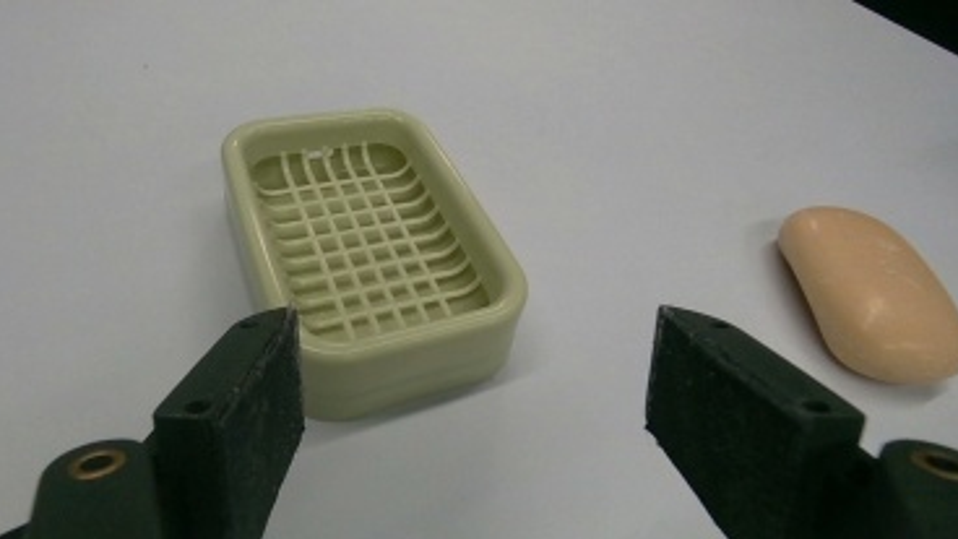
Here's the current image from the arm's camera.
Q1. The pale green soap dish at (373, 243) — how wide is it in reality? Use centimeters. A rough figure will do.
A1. The pale green soap dish at (373, 243): about 9 centimeters.

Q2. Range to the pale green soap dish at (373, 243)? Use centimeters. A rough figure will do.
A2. 22 centimeters from the camera.

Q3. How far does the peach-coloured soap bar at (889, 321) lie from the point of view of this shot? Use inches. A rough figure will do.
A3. I'd estimate 8 inches.

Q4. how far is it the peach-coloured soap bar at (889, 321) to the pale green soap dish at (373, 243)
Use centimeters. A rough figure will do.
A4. My estimate is 20 centimeters.

